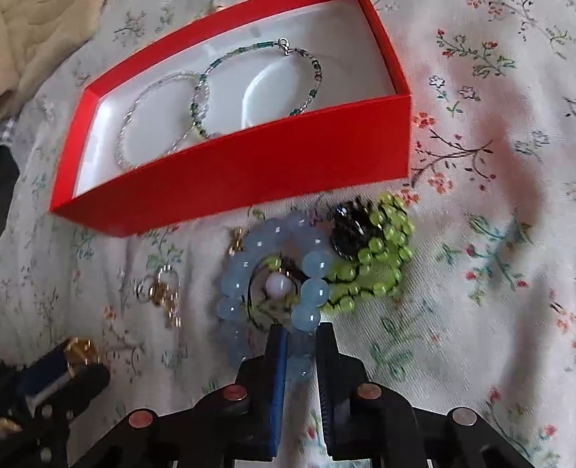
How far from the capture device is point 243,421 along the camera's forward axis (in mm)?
70

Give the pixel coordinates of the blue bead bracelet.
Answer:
(274, 273)

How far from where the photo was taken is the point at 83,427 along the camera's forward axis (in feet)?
0.497

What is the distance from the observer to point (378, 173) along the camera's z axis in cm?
12.8

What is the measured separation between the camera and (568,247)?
0.092m

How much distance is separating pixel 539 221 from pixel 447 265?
1.91 inches

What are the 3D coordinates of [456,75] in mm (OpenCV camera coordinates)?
(91, -89, 136)

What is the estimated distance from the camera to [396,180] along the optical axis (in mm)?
134

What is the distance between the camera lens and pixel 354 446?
0.061 metres

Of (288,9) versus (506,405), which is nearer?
(506,405)

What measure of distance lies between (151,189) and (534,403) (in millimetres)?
190

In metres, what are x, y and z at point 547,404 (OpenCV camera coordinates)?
(0.108, 0.069, 0.079)

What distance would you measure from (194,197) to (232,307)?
55mm

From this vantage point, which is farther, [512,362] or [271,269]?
[271,269]

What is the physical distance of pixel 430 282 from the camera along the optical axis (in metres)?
0.115

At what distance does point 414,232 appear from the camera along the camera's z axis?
123 millimetres

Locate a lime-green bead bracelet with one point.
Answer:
[377,252]

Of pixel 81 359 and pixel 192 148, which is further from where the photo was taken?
pixel 81 359

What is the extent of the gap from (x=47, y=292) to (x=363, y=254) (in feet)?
0.862
